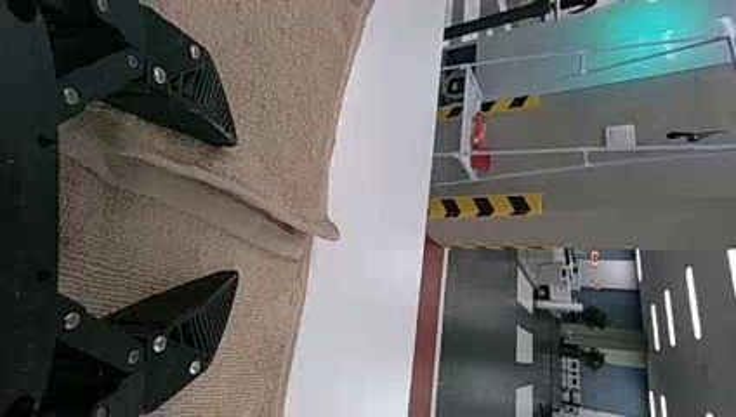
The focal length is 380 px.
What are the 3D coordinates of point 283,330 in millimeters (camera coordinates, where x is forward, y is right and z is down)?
(232, -55, 76)

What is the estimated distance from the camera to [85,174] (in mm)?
146

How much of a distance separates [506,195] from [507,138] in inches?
13.95

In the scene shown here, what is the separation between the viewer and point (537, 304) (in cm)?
791.7

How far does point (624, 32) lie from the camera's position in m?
2.098

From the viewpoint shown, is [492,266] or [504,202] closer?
[504,202]

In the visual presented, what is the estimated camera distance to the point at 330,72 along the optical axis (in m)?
0.278

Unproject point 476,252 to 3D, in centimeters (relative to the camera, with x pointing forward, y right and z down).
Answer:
(401.6, 109.6, 48.8)

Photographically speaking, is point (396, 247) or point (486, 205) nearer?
point (396, 247)

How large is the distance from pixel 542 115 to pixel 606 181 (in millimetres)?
517

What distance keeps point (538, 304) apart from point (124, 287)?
28.908ft

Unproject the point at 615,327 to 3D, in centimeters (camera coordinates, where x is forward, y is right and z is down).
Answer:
(1163.5, 752.7, 375.2)

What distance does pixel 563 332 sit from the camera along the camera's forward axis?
40.089 ft

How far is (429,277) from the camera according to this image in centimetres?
274.6

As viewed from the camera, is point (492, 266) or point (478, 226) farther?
point (492, 266)

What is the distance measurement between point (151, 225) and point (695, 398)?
9.354m

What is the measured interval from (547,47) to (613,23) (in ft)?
1.168

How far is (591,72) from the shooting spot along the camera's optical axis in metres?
1.928

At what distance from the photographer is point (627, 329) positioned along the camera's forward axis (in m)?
11.607

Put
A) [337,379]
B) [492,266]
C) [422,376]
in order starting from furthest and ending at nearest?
[492,266], [422,376], [337,379]

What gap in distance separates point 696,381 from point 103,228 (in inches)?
361.38

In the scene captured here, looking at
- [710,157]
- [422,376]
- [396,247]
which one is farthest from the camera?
[422,376]

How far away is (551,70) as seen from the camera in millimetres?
2158
